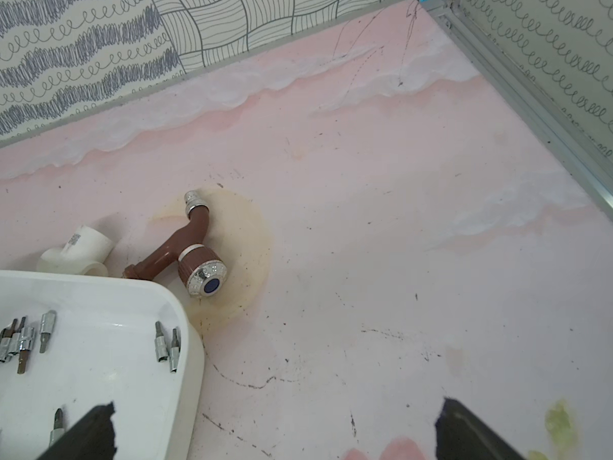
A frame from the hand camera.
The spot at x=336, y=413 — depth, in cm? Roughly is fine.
26 cm.

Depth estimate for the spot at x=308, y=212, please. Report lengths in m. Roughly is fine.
0.34 m.

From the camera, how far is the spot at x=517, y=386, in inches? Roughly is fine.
10 in.

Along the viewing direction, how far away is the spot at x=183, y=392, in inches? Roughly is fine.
9 in.

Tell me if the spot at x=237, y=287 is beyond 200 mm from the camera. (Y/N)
Y.

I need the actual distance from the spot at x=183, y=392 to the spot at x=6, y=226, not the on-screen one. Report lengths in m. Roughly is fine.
0.34 m.

